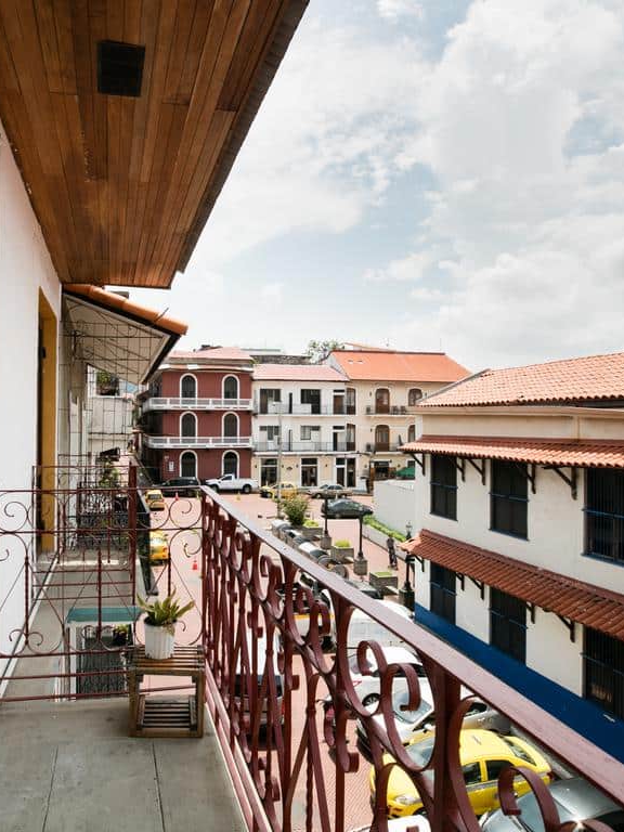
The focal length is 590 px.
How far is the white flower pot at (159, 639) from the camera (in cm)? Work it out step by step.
Edges: (159, 625), (159, 660)
Actual size ≈ 16.1 cm
Apparent size = 660 - 625 = 35 px
Depth = focal length * actual size / apparent size = 590 * 16.1 / 35 = 271.4 cm
